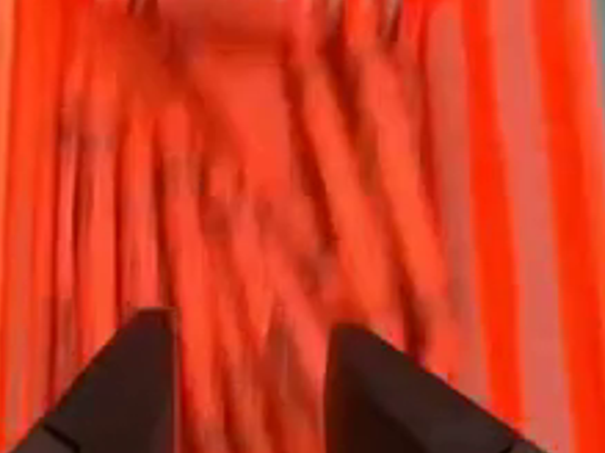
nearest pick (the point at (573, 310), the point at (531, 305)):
The point at (573, 310).
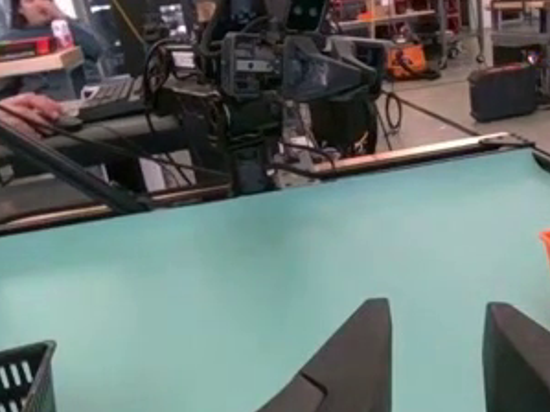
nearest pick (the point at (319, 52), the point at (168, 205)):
The point at (319, 52).
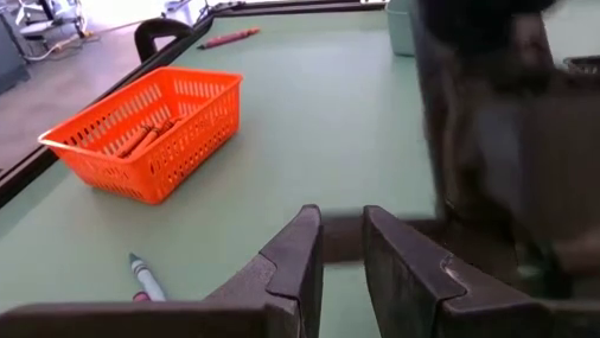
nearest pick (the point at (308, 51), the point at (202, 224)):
The point at (202, 224).
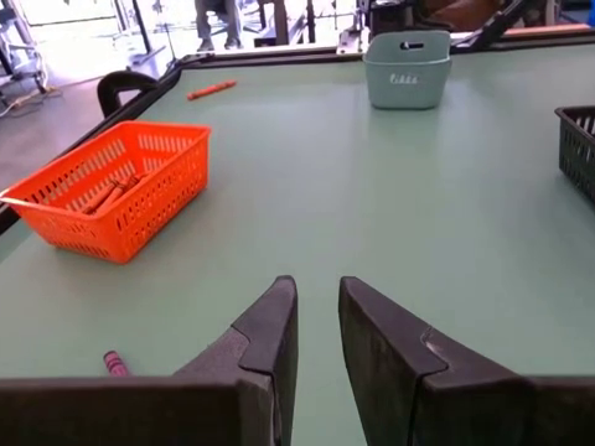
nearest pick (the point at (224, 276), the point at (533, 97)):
The point at (224, 276).
